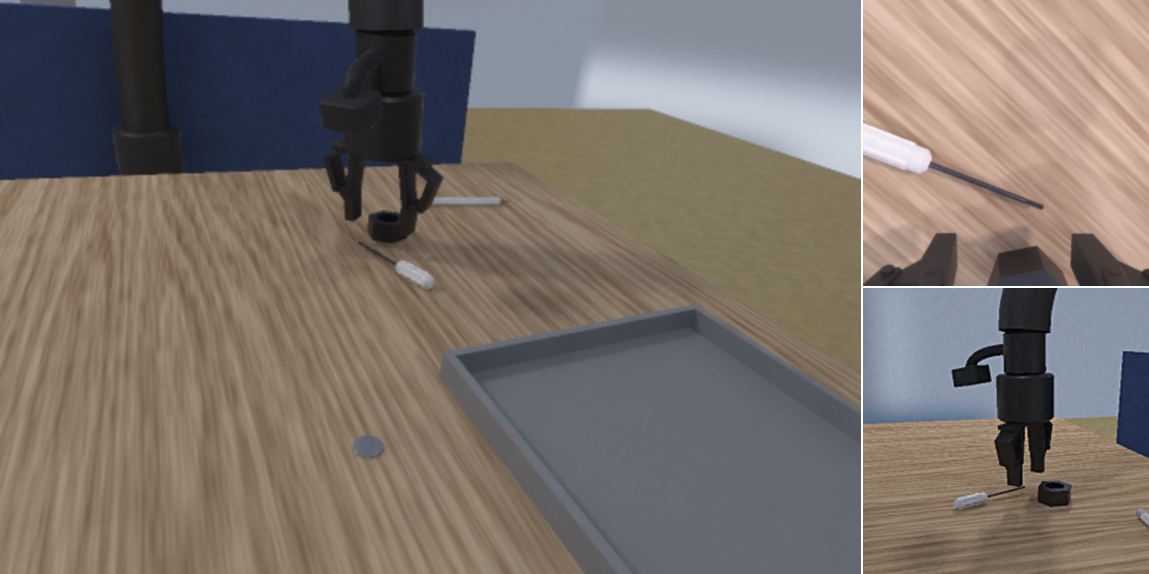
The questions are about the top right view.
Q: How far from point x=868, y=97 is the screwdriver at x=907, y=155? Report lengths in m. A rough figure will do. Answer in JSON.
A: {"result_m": 0.04}
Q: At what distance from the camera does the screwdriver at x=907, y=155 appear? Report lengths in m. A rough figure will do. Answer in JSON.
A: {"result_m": 0.13}
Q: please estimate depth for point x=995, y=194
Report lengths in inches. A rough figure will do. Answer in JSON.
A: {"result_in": 6}
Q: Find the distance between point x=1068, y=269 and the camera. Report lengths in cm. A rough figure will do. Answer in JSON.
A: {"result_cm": 16}
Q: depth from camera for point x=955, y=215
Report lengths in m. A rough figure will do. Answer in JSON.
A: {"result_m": 0.15}
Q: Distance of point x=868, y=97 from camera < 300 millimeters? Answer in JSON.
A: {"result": true}
